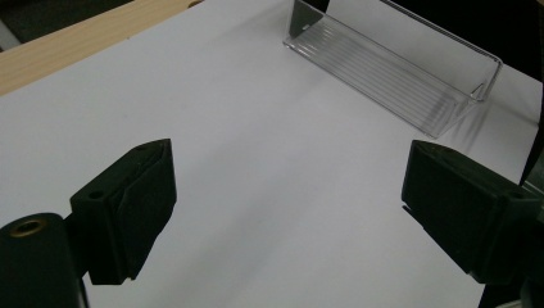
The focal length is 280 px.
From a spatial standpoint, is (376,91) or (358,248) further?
(376,91)

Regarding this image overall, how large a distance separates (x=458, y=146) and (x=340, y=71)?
7.16 inches

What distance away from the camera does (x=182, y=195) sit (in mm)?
269

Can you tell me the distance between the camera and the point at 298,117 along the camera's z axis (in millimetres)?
340

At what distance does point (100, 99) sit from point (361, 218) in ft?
1.032

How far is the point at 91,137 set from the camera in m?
0.288

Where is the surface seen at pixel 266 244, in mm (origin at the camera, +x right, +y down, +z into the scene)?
(-5, 83, 256)

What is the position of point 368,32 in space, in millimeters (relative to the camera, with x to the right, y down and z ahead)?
(158, -199, 452)

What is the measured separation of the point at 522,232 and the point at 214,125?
0.287m

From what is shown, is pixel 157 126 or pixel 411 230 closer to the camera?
pixel 411 230

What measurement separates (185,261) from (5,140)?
0.219 metres

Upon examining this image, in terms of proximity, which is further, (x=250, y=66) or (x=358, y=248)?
(x=250, y=66)

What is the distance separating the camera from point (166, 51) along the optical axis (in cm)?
36.9

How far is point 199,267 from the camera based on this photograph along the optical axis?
0.238 meters

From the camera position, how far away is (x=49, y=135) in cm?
28.3

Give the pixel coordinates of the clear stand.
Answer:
(391,63)

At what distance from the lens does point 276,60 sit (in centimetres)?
38.8

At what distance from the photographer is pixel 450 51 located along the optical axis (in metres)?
0.374
